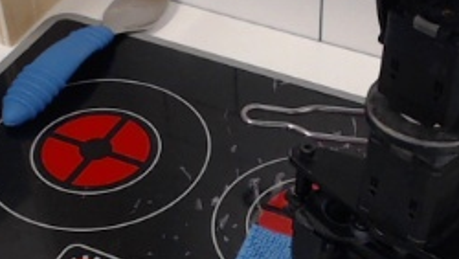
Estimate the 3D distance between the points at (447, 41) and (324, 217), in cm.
9.9
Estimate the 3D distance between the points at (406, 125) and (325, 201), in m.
0.07
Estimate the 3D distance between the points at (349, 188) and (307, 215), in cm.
2.0
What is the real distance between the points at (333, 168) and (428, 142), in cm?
6.5
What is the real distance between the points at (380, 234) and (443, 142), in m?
0.05
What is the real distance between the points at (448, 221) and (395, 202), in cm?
2.0
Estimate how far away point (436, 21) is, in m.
0.32
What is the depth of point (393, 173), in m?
0.36
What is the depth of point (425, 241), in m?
0.36
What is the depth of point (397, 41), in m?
0.33
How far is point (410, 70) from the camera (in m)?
0.33
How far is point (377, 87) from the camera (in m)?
0.35
